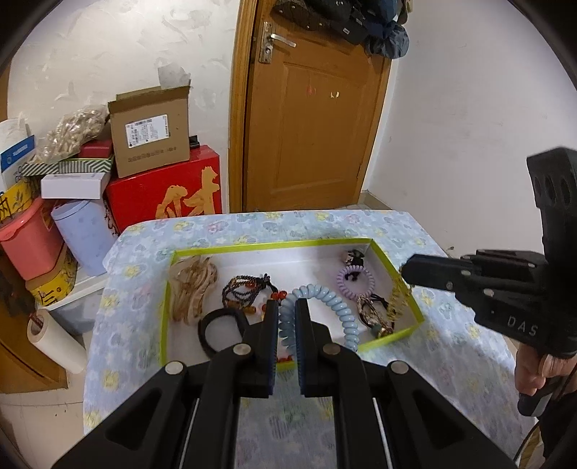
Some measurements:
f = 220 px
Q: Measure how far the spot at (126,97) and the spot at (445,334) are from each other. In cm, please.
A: I get 84 cm.
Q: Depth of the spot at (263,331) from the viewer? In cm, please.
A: About 9 cm.
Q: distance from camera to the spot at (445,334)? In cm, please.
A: Its depth is about 23 cm.
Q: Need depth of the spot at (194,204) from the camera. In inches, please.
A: 29 in or so.
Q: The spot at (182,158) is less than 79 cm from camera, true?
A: Yep.
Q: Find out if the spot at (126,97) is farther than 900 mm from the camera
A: Nope.
